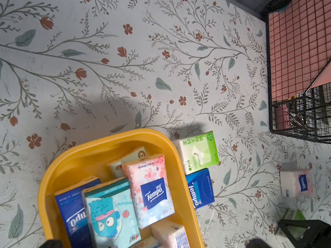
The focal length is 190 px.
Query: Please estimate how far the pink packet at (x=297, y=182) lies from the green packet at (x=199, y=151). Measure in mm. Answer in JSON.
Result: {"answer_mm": 261}
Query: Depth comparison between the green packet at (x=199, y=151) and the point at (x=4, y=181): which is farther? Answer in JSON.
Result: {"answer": "green packet at (x=199, y=151)"}
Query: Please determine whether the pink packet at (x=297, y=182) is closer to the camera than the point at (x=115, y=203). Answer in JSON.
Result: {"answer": false}
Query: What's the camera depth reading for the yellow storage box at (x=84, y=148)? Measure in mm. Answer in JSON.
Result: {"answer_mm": 194}
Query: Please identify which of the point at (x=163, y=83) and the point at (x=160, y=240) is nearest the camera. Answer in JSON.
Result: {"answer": "point at (x=160, y=240)"}
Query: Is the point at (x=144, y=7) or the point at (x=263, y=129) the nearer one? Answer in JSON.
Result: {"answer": "point at (x=144, y=7)"}
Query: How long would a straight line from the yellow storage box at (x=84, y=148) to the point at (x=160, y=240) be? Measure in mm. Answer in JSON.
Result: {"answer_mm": 151}
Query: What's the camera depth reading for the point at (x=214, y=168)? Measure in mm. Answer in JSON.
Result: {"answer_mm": 353}
